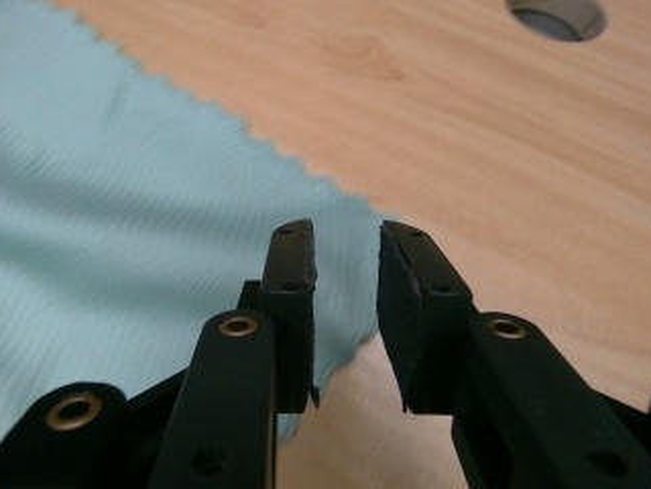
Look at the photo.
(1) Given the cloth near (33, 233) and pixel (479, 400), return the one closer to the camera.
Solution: pixel (479, 400)
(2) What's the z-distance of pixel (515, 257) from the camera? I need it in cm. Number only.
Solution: 15.4
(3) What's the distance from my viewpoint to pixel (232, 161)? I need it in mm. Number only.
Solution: 163
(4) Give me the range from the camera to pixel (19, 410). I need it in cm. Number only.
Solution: 11.9
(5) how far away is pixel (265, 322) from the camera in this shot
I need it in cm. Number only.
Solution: 7.3
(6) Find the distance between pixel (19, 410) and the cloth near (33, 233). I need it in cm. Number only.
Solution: 5.7
